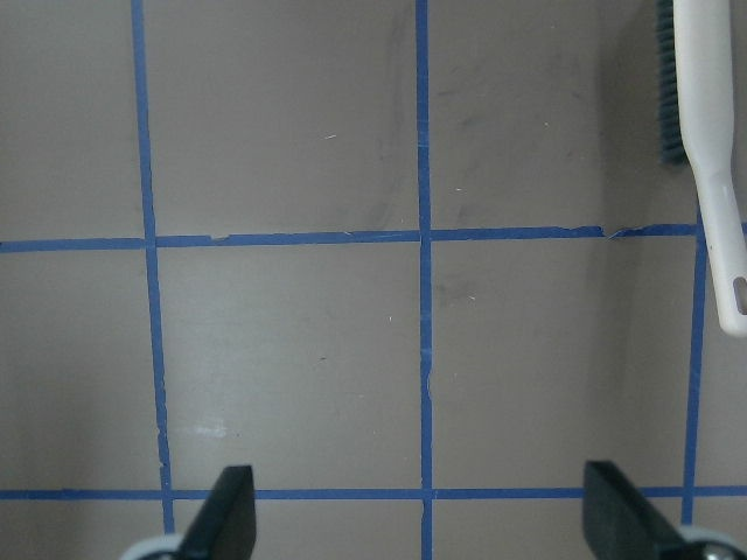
How much reach is still needed along the approach axis to get level with the white brush handle located at column 702, row 20, in centimetres? A rough figure will do. Spell it out.
Answer:
twenty-six centimetres
Which way should you move, and how far in each direction, so you point directly at the white brush handle located at column 702, row 20, in centimetres? A rough figure will do. Spell it out.
Answer:
right by twenty-two centimetres, up by twenty-two centimetres
